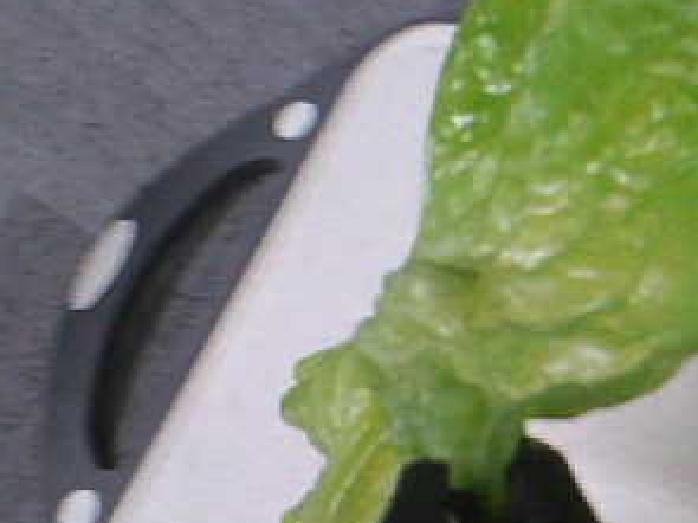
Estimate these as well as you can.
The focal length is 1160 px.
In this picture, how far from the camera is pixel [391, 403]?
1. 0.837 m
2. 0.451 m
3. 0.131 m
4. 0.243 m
3
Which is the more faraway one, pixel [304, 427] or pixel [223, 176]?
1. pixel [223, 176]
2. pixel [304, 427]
1
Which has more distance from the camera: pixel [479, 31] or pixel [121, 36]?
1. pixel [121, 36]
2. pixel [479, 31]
1
